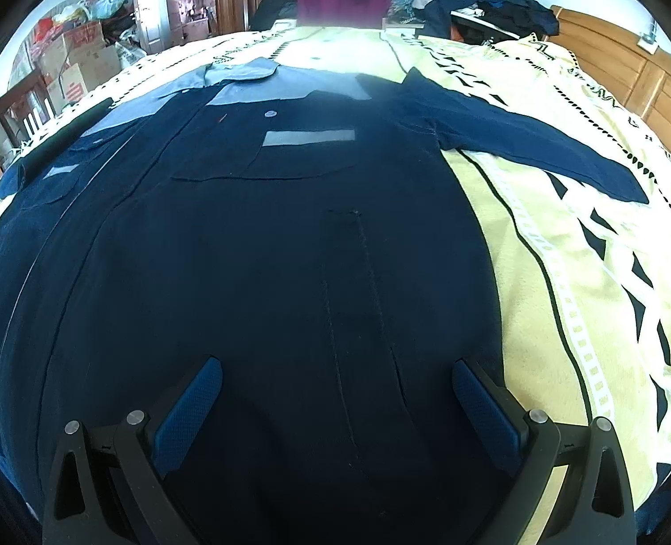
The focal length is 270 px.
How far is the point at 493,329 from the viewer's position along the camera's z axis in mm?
107

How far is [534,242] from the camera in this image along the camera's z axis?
135 mm

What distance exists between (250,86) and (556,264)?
37.3 cm

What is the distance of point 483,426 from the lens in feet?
0.22

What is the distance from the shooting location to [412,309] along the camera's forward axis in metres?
0.12

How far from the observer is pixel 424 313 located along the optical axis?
0.11 metres

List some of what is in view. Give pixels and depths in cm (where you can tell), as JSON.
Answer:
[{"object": "cream patterned bedspread", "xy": [562, 233], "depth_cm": 14.3}, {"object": "dark navy shirt", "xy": [274, 261], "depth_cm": 13.0}, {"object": "wooden headboard", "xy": [628, 57]}]

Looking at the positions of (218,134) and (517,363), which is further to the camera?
(218,134)

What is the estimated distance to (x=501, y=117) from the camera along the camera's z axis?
0.754ft

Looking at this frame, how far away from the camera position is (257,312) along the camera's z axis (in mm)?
115

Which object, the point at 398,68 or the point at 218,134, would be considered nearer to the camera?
the point at 218,134

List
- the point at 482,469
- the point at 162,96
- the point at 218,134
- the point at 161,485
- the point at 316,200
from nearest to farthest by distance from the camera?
the point at 161,485
the point at 482,469
the point at 316,200
the point at 218,134
the point at 162,96

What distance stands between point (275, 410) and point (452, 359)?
0.243 feet

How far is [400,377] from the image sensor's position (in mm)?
100

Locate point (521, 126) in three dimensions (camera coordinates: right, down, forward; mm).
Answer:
(202, -163, 217)

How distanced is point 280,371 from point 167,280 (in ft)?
0.26

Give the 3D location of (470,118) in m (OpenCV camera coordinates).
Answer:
(0.127, -0.148, 0.208)

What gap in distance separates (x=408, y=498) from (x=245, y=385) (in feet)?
0.25
